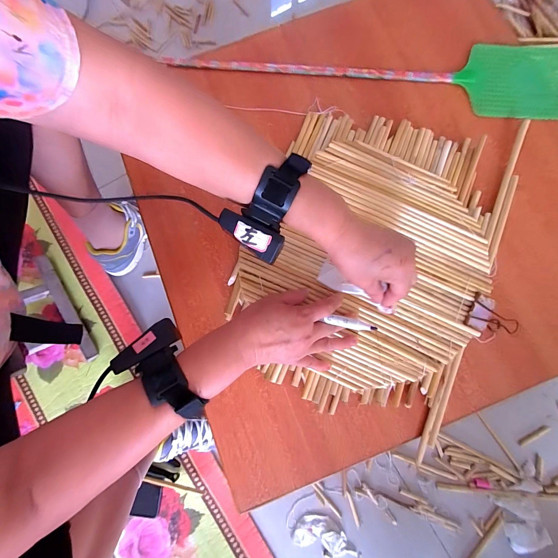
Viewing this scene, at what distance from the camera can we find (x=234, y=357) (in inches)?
11.38

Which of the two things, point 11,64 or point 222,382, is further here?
point 222,382

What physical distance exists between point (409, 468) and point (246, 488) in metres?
0.394

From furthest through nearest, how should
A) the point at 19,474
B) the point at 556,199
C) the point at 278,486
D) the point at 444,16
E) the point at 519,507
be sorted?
1. the point at 519,507
2. the point at 444,16
3. the point at 556,199
4. the point at 278,486
5. the point at 19,474

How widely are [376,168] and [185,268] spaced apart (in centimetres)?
32.4

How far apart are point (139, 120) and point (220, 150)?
0.066 metres

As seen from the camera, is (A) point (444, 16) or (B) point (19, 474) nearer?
(B) point (19, 474)

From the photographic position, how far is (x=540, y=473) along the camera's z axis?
1.827 feet

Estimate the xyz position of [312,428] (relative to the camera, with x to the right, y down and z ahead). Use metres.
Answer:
(0.045, 0.202, 0.371)

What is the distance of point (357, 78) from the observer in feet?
1.532

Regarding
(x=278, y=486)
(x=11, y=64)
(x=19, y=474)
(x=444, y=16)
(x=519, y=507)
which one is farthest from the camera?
(x=519, y=507)

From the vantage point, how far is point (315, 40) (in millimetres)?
490

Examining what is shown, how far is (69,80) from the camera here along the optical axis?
18.2 cm

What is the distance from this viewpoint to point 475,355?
0.386 metres

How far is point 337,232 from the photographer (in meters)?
0.269

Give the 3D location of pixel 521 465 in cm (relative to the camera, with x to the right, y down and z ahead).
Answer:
(49.8, 38.4, 56.3)

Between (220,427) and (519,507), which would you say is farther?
(519,507)

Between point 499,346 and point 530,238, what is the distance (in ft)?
0.561

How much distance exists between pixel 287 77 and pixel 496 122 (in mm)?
350

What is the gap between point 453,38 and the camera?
471mm

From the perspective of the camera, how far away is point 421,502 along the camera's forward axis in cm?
55.2

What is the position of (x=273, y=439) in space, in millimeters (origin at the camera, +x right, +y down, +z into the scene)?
(-7, 218, 371)

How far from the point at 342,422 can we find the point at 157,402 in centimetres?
24.7
